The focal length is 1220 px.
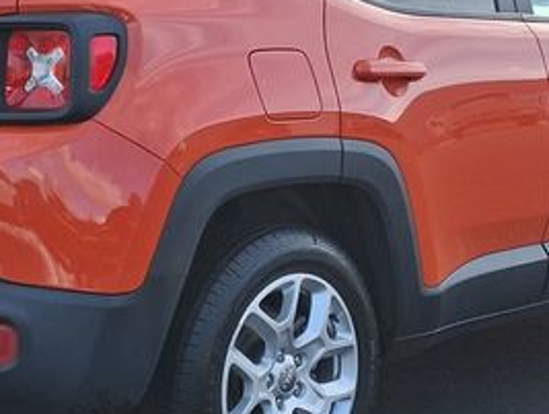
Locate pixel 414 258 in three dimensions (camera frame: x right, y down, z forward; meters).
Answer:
(0.40, 0.15, 3.55)

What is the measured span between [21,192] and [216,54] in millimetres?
601

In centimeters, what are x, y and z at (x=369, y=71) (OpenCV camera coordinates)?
(26, -38, 337)

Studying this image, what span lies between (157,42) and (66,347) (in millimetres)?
740

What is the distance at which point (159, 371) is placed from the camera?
3.07 meters

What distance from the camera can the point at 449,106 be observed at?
11.8 feet

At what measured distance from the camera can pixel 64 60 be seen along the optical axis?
278 centimetres

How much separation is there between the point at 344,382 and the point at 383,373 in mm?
1341

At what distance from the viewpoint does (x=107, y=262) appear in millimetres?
2811

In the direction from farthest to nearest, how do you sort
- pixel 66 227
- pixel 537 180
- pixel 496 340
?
pixel 496 340
pixel 537 180
pixel 66 227

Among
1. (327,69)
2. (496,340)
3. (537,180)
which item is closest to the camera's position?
(327,69)

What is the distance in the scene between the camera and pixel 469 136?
145 inches

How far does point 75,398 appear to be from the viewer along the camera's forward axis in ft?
9.30

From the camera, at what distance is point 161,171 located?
9.41 feet

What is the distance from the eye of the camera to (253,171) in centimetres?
306

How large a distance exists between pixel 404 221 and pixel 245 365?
640 mm

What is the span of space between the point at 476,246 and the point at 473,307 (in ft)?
0.63

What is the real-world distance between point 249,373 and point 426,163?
81 centimetres

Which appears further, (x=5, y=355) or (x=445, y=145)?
(x=445, y=145)

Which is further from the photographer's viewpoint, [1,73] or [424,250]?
[424,250]

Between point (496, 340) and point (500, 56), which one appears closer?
point (500, 56)

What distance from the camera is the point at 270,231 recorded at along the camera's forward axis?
3.24 metres

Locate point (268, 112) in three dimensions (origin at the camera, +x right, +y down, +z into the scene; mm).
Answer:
(-16, -241, 3097)
